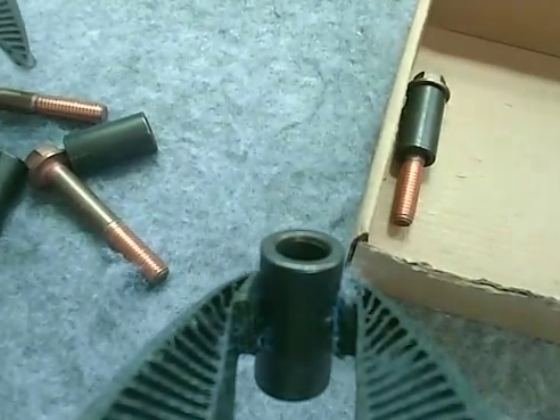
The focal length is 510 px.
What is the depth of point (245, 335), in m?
0.114
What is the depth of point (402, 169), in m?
0.224
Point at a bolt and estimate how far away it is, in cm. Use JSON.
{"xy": [27, 100], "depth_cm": 22.6}
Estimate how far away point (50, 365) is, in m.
0.187
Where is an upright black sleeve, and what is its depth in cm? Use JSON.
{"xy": [295, 310], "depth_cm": 11.5}
